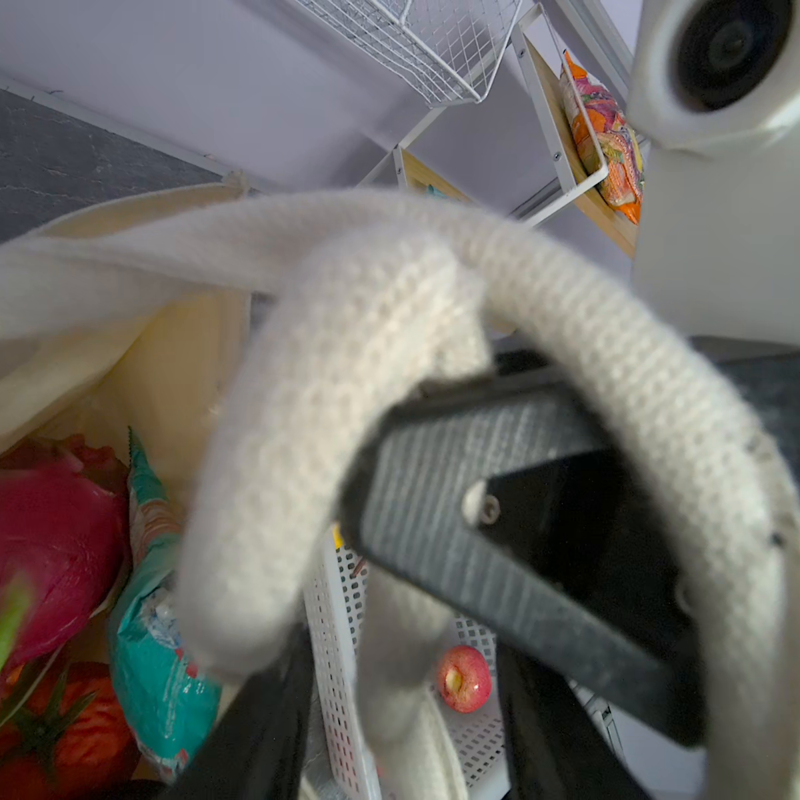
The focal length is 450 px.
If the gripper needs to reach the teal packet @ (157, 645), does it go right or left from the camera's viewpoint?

Left

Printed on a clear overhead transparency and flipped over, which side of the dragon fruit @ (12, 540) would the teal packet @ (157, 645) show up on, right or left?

Left

